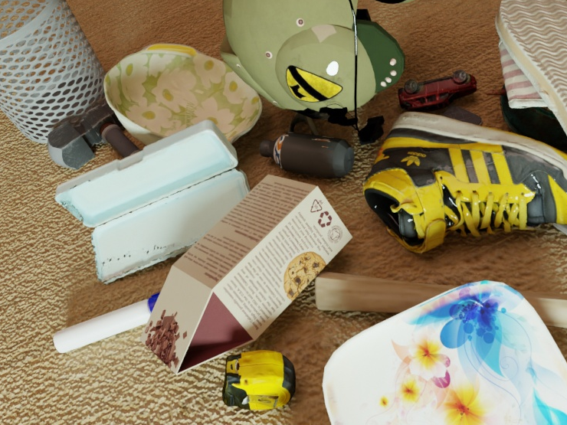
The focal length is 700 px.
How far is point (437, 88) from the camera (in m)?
0.80
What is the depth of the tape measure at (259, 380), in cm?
61.9
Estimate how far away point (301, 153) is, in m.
0.78
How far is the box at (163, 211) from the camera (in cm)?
75.9
